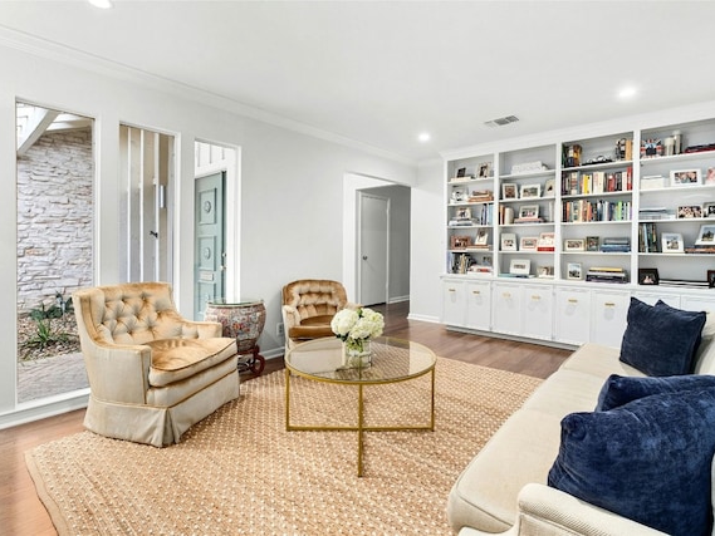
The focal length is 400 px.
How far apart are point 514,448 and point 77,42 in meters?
3.39

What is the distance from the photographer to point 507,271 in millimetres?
5188

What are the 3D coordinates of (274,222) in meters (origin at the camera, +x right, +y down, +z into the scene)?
(-0.85, -0.46, 4.06)

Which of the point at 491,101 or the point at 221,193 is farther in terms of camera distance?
the point at 221,193

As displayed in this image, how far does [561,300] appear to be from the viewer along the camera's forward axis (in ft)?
14.5

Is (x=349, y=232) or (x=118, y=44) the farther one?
(x=349, y=232)

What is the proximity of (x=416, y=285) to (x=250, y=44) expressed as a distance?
421 centimetres

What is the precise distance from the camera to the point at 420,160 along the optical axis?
5.90 meters

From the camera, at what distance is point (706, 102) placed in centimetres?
355

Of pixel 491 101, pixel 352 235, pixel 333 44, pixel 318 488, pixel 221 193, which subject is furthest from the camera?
pixel 352 235

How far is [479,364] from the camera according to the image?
3830 mm

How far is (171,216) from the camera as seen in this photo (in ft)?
11.3

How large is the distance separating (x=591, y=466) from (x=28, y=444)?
9.39 ft

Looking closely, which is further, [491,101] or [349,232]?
[349,232]

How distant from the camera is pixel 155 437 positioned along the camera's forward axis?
2.21m

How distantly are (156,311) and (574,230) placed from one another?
14.6 ft

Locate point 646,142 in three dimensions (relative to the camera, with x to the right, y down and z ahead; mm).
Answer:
(2954, -1284, 4049)

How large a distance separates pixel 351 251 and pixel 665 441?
6060 millimetres

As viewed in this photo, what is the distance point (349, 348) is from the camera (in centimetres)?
242

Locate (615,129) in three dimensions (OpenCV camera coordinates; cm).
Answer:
(267, -143, 411)

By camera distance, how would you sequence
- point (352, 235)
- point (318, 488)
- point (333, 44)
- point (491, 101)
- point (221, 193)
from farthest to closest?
1. point (352, 235)
2. point (221, 193)
3. point (491, 101)
4. point (333, 44)
5. point (318, 488)

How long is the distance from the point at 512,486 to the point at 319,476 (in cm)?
106

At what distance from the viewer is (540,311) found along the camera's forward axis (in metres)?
4.57
